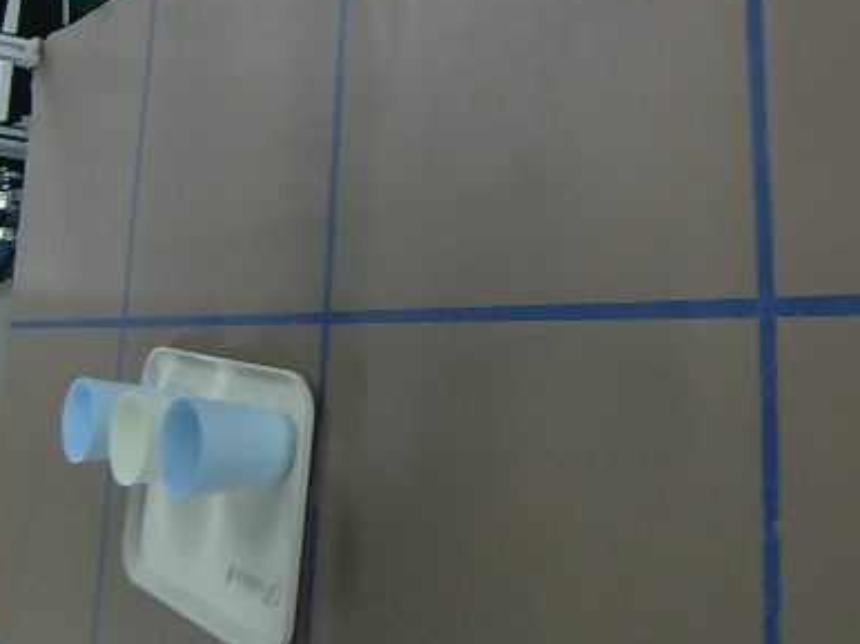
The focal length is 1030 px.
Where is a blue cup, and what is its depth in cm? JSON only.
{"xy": [219, 444], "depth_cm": 75.7}
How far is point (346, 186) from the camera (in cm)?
81.1
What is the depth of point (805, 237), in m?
0.49
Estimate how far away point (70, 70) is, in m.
1.36
